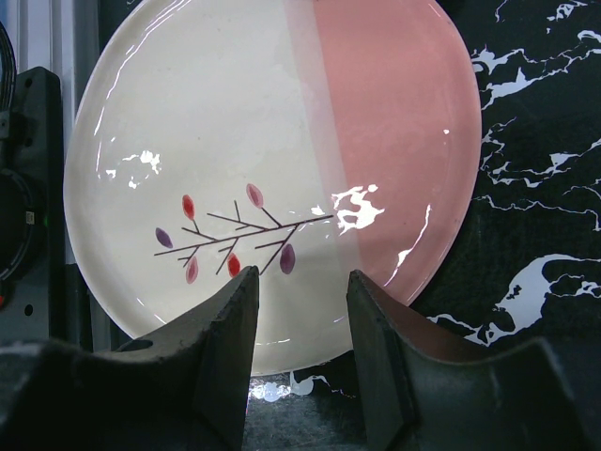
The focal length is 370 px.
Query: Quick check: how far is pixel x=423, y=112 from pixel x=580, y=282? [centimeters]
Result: 8.9 centimeters
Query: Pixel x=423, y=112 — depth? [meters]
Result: 0.155 meters
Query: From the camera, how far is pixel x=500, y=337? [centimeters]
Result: 14.1 centimeters
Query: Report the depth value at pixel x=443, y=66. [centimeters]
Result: 15.3 centimeters
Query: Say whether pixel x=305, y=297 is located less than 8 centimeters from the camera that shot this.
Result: no
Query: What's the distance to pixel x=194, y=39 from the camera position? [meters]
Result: 0.195 meters
